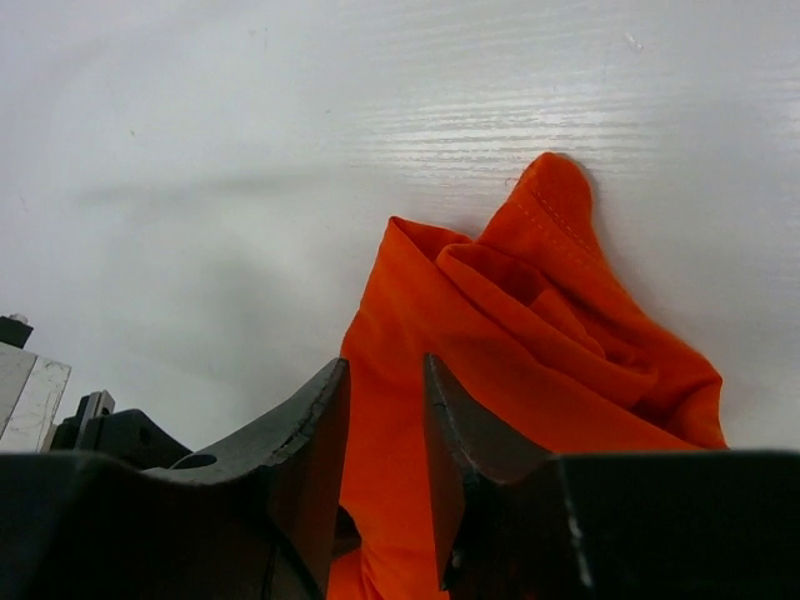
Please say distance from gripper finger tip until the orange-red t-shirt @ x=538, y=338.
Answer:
5.3 cm.
